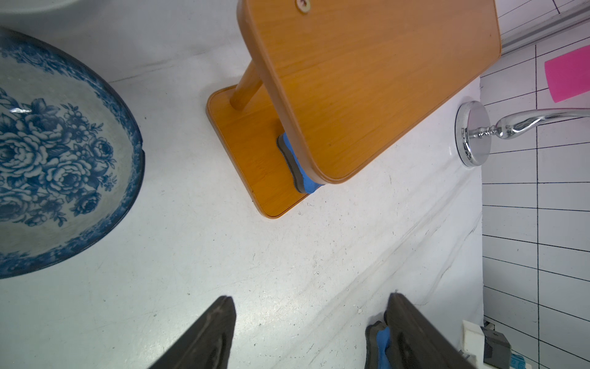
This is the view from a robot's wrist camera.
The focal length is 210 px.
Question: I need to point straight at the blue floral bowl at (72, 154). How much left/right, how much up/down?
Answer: Left 6.6 in; up 1.5 in.

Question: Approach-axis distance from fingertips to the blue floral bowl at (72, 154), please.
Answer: ~3.2 in.

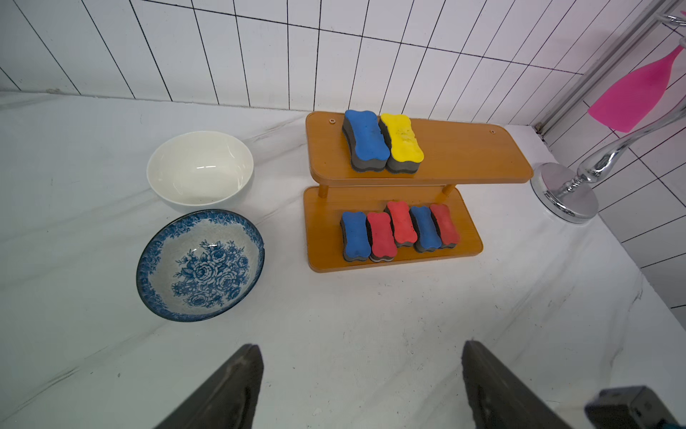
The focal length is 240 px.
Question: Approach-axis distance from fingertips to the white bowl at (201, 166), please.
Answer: ~10.9 in.

